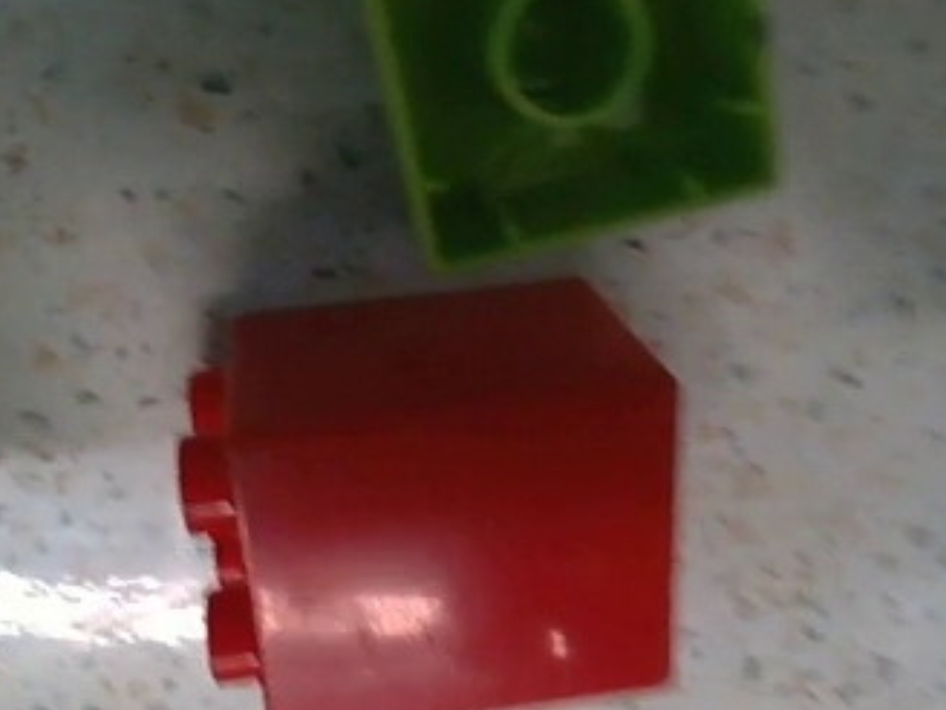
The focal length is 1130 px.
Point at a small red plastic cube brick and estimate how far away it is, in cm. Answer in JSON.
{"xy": [442, 506], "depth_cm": 9.5}
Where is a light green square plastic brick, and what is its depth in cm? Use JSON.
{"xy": [566, 27], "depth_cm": 9.9}
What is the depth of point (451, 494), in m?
0.094
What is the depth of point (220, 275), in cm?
11.7
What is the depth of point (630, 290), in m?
0.123
